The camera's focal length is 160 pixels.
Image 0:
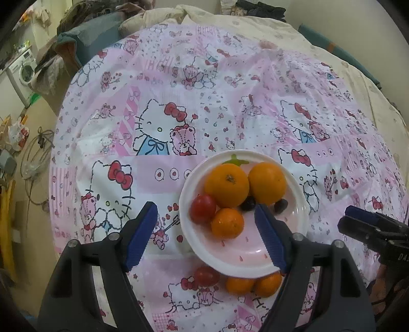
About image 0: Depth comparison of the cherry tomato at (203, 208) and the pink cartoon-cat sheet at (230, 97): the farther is the pink cartoon-cat sheet.
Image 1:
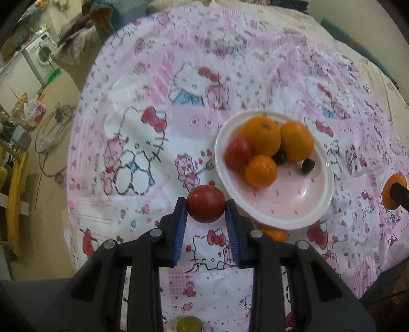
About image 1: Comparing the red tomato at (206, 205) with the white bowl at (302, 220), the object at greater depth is the white bowl.
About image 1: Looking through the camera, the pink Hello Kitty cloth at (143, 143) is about 20.2 cm away.
